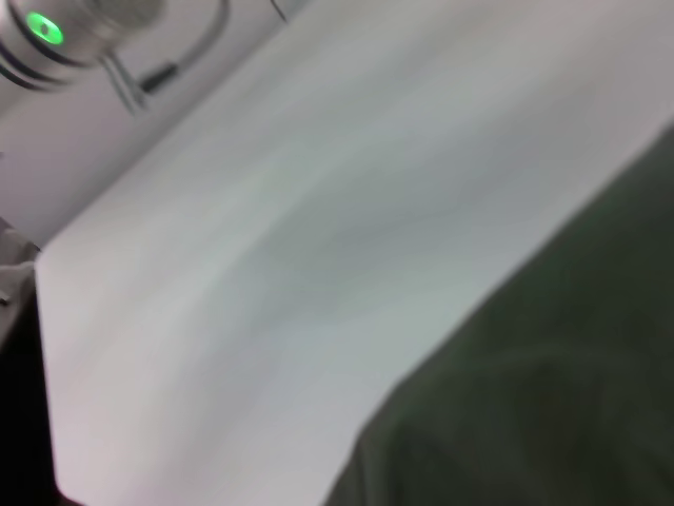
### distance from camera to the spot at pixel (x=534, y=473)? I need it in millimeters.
221 millimeters from the camera.

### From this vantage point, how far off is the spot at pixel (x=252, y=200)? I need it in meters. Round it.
It's 0.51 meters away.

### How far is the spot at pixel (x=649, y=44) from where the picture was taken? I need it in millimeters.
Its depth is about 354 millimeters.

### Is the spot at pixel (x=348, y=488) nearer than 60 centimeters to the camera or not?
Yes.

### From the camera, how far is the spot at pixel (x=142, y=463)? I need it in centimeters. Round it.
The camera is 37 centimeters from the spot at pixel (x=142, y=463).

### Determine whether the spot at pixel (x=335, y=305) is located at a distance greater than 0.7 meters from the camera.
No.

